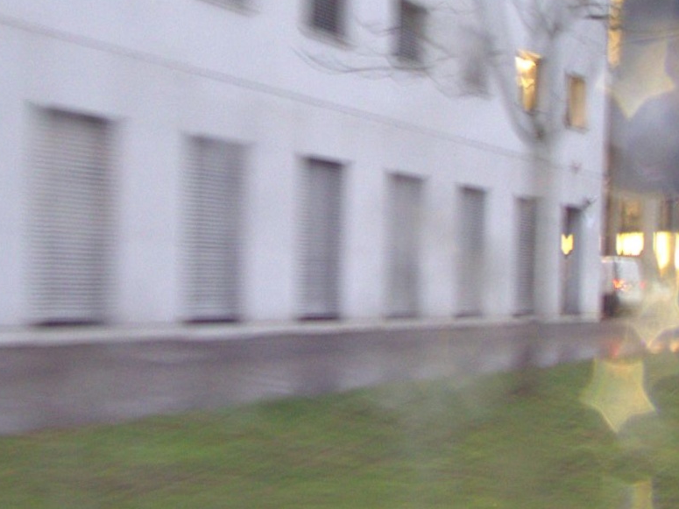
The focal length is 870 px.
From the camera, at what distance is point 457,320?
65.0ft

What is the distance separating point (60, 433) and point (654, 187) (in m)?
6.61

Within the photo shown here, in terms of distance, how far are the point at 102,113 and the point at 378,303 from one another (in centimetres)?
716

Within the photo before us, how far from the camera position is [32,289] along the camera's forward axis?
11.4m

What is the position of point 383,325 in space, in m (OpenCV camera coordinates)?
(0.86, 1.37, 17.60)

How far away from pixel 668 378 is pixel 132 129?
7.94 meters

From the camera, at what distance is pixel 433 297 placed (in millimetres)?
19029

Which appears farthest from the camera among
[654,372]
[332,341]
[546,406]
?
[332,341]

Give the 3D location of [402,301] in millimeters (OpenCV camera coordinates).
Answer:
(1301, 967, 18466)

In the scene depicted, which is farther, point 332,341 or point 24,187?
point 332,341

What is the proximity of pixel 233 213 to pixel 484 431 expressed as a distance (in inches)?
343

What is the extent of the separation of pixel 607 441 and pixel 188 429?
313 centimetres

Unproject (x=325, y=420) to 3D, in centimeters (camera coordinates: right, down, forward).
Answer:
(-11, 124, 671)

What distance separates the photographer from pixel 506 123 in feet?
70.4

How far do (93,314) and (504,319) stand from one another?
11831mm

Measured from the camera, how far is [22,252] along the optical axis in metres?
11.3

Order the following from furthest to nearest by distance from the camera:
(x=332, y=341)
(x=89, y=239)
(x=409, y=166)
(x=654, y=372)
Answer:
(x=409, y=166) → (x=332, y=341) → (x=89, y=239) → (x=654, y=372)

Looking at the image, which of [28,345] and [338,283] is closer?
[28,345]

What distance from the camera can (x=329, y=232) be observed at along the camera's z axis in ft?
54.5

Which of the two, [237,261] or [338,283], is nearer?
[237,261]

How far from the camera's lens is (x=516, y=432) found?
680cm

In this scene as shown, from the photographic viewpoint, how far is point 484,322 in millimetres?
20126

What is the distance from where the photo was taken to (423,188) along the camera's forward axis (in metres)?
18.9
